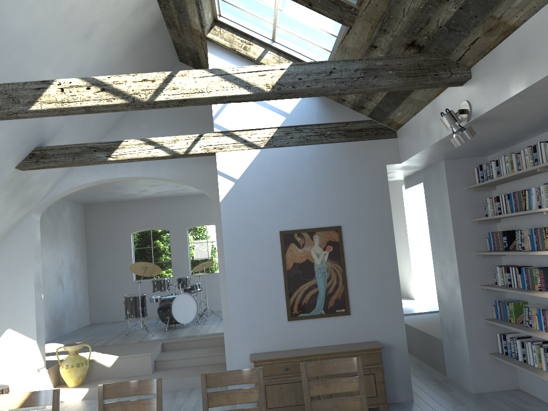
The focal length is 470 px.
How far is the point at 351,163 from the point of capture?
226 inches

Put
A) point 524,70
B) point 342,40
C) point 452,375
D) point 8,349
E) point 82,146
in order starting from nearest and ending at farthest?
point 524,70, point 342,40, point 82,146, point 452,375, point 8,349

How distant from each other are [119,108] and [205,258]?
27.9ft

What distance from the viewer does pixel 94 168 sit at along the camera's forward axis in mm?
6847

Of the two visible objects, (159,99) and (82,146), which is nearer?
(159,99)

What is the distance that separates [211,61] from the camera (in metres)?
5.77

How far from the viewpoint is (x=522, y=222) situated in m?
5.20

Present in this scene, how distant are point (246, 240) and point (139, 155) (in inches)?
63.8

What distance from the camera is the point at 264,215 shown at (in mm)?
5614

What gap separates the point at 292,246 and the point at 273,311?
2.59 ft

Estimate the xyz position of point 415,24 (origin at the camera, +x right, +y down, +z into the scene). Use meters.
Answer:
(1.08, -1.38, 3.62)

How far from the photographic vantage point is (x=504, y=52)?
3.34m

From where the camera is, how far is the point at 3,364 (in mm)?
6517

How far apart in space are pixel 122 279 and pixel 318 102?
7975 millimetres

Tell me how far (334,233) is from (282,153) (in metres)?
1.13

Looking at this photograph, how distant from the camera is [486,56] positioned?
3584mm

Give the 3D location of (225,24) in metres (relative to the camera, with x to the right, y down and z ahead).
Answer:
(-0.59, -2.18, 5.72)

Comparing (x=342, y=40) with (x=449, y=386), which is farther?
(x=449, y=386)

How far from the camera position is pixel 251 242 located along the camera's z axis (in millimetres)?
5579

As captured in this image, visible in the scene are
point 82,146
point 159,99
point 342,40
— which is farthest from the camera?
point 82,146

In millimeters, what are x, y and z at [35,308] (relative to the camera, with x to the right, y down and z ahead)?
(-3328, 1435, 6611)

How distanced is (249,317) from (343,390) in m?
2.11
